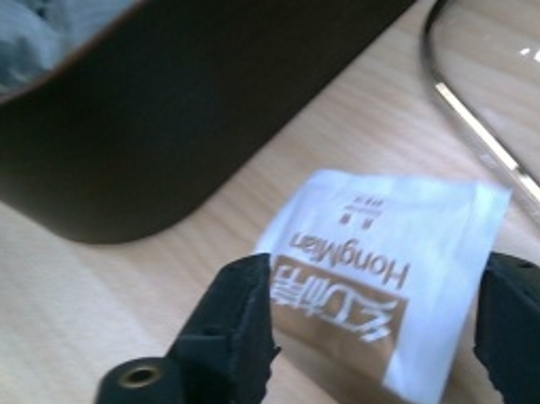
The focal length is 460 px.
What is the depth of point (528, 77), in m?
0.149
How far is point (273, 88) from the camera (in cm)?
13.7
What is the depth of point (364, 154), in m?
0.147
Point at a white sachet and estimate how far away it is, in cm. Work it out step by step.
Position in the image: (351, 245)
Opposite edges: (336, 356), (398, 177)
Size in the image = √((398 - 336)² + (356 - 177)²) = 189 px
Real size ≈ 5.0 cm
Depth = focal length · real size / size in the image = 460 · 5.0 / 189 = 12.2 cm
